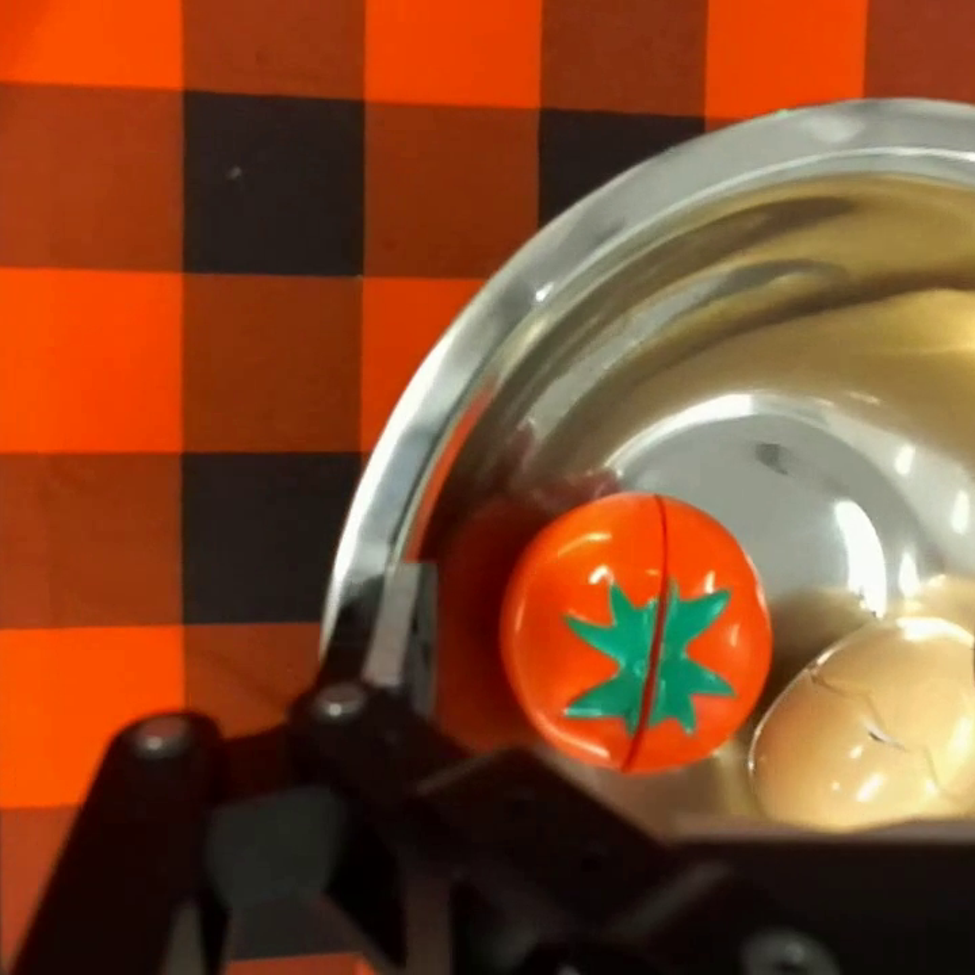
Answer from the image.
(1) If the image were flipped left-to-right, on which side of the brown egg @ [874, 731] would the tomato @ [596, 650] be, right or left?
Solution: Right
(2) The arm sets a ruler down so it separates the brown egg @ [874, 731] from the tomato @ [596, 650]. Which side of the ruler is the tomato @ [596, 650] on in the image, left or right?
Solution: Left
